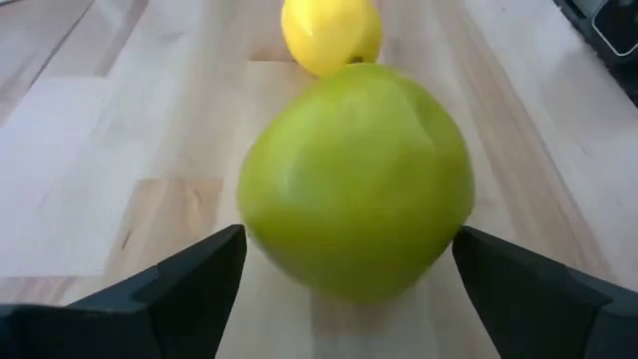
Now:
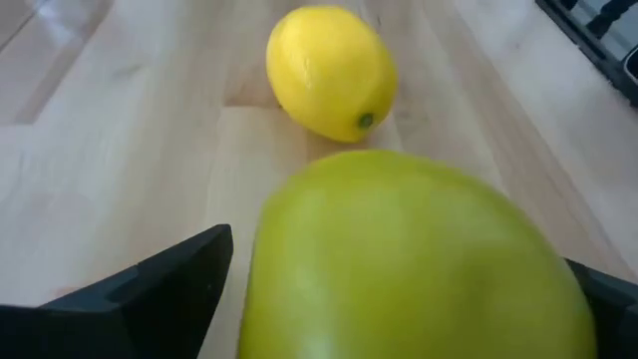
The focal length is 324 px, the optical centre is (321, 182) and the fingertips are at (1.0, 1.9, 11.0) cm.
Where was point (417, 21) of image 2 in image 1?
out of view
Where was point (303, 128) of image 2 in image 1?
[310, 75]
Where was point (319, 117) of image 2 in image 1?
[319, 60]
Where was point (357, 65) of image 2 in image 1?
[348, 17]
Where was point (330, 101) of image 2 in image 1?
[327, 47]
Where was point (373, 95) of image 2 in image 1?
[361, 40]
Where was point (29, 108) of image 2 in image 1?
[102, 66]
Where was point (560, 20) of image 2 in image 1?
out of view
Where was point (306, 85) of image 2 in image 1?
[309, 34]
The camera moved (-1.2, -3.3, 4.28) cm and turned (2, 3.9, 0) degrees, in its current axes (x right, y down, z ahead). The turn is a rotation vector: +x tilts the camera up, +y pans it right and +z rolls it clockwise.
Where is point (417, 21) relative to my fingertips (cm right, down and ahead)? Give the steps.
Match in image 1: out of view, so can't triangulate
Depth ≈ 23.4 cm
Right of the camera ≈ 7.0 cm
Down from the camera ≈ -11.8 cm
Offset = (right, down, depth) - fingertips = (7.0, -11.8, 23.4) - (1.0, 1.9, 11.0) = (6.0, -13.7, 12.4) cm
Is that point where the fingertips would close? no
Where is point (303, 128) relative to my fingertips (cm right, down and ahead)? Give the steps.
Match in image 1: (310, 75)
Lens distortion: small
Corrected for the turn = (310, 75) rotated by (-2, -3.9, 0) degrees = (288, 87)
Parallax in y = 87 - 128 = -41 px
Pixels from centre = 87 - 182 = -95 px
Depth = (focal length * move down - pixels from centre * move ahead) / parallax = (324 * (-3.3) - (-95) * 4.28) / (-41) = (-1069.2 - (-406.6)) / (-41) = -662.6 / (-41) = 16.2 cm
Right of the camera = (x - centre x) * depth / focal length = (303 - 321) * 16.2 / 324 = -0.9 cm
Down from the camera = (y - centre y) * depth / focal length = (128 - 182) * 16.2 / 324 = -2.7 cm
Offset = (right, down, depth) - fingertips = (-0.9, -2.7, 16.2) - (1.0, 1.9, 11.0) = (-1.9, -4.6, 5.2) cm
Is that point where the fingertips would close? no
